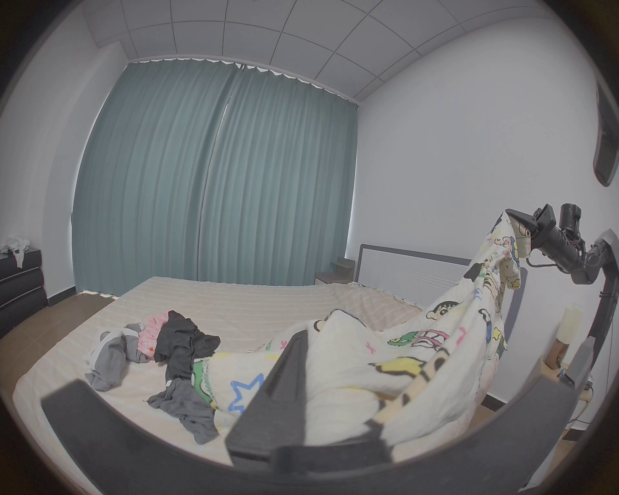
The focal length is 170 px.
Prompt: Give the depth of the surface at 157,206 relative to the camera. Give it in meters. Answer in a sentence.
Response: The depth is 1.24 m.

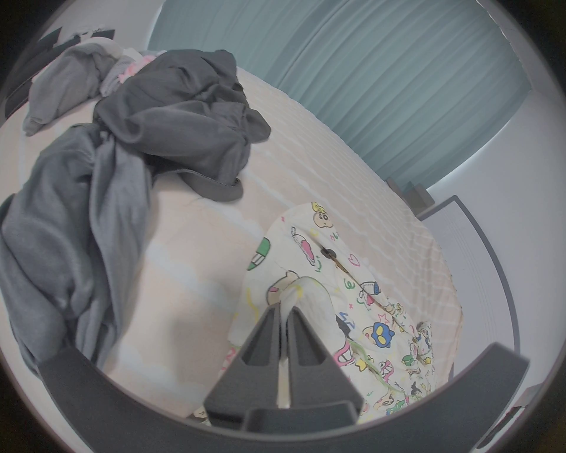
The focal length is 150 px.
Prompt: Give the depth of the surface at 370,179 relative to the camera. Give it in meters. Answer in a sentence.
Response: The depth is 0.69 m.

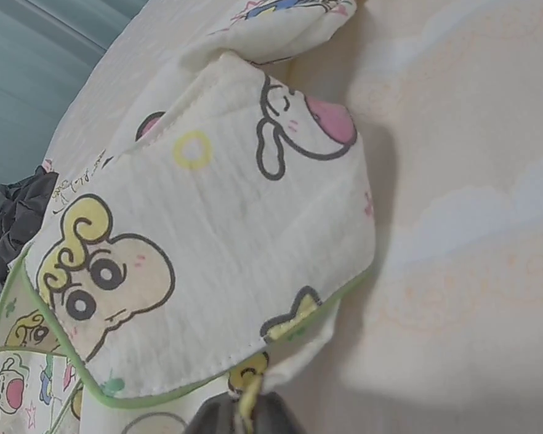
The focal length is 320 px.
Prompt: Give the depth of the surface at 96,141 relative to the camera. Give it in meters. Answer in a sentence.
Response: The depth is 0.43 m.

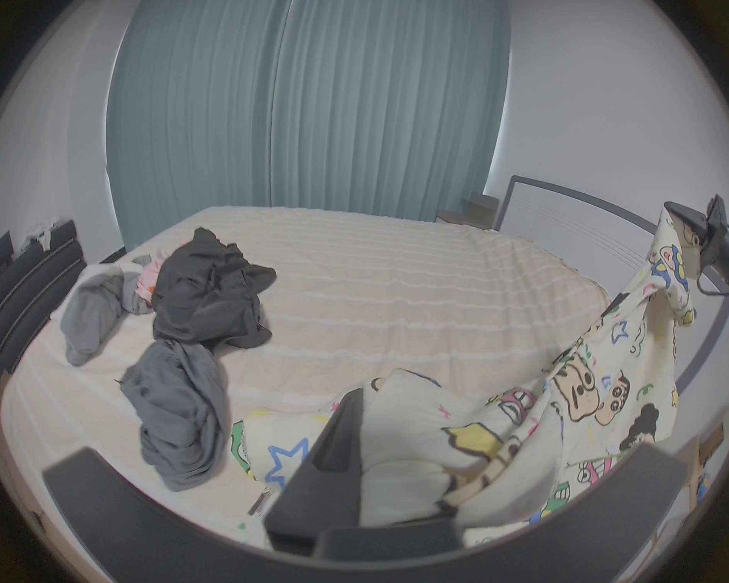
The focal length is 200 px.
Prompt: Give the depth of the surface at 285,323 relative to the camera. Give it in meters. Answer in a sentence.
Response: The depth is 0.34 m.

